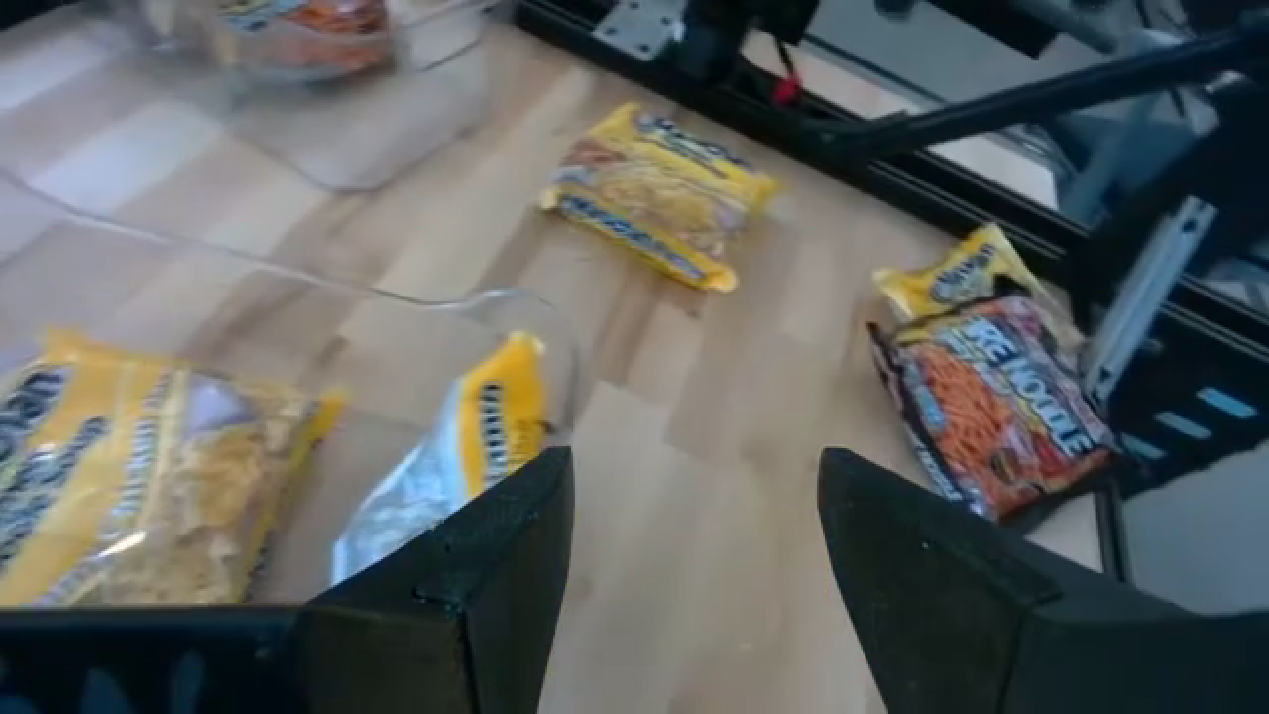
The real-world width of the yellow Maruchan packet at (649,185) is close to 12.1 cm.
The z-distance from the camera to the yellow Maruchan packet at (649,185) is 40.1 cm.
